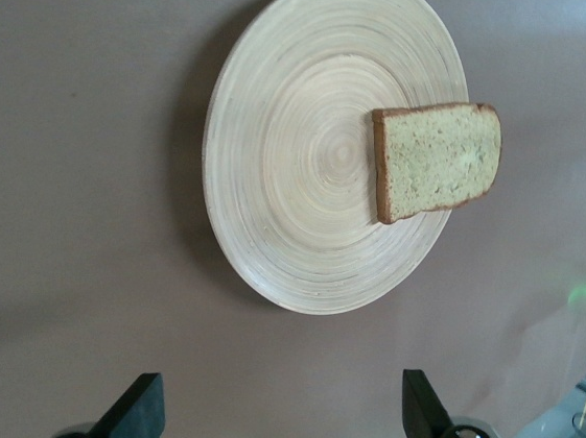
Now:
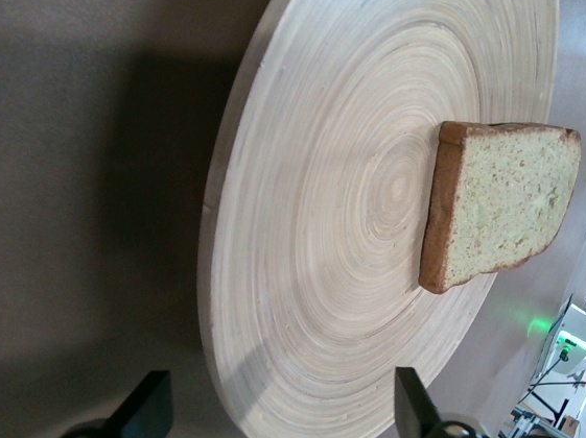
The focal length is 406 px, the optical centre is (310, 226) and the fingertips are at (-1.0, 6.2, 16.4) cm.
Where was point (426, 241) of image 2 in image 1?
[377, 189]
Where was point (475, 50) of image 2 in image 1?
[386, 62]
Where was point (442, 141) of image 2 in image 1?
[374, 121]
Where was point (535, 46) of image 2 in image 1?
[437, 51]
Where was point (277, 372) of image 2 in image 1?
[259, 250]
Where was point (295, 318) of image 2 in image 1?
[270, 224]
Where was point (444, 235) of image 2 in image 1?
[383, 183]
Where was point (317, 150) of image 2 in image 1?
[269, 133]
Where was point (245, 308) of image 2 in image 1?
[232, 208]
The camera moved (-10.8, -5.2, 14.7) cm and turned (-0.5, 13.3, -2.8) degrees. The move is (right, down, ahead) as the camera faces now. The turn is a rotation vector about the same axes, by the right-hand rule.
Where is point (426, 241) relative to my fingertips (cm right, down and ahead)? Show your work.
Same point in image 1: (377, 189)
Lens distortion: small
Corrected for the turn = (377, 189) rotated by (0.5, -13.3, 2.8) degrees = (284, 187)
Parallax in x = 284 − 426 = -142 px
Pixels from centre = 284 − 310 = -26 px
Depth = (focal length × move right − pixels from centre × move ahead) ÷ parallax = (406 × (-10.8) − (-26) × 14.7) ÷ (-142) = (-4384.8 − (-382.2)) ÷ (-142) = -4002.6 ÷ (-142) = 28.2 cm
Right of the camera = (x − centre x) × depth ÷ focal length = (426 − 310) × 28.2 ÷ 406 = 8.1 cm
Down from the camera = (y − centre y) × depth ÷ focal length = (241 − 226) × 28.2 ÷ 406 = 1.0 cm
Offset = (right, down, depth) − fingertips = (8.1, 1.0, 28.2) − (-1.0, 6.2, 16.4) = (9.1, -5.2, 11.8) cm
Is that point where the fingertips would close? no
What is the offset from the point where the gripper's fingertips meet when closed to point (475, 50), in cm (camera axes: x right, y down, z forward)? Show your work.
Same point in image 1: (386, 62)
Lens distortion: small
Corrected for the turn = (386, 62) rotated by (0.5, -13.3, 2.8) degrees = (299, 62)
Parallax in x = 299 − 475 = -176 px
Pixels from centre = 299 − 310 = -11 px
Depth = (focal length × move right − pixels from centre × move ahead) ÷ parallax = (406 × (-10.8) − (-11) × 14.7) ÷ (-176) = (-4384.8 − (-161.7)) ÷ (-176) = -4223.1 ÷ (-176) = 24.0 cm
Right of the camera ≈ 9.9 cm
Down from the camera ≈ -10.5 cm
Offset = (right, down, depth) − fingertips = (9.9, -10.5, 24.0) − (-1.0, 6.2, 16.4) = (10.9, -16.7, 7.6) cm
Is that point where the fingertips would close? no
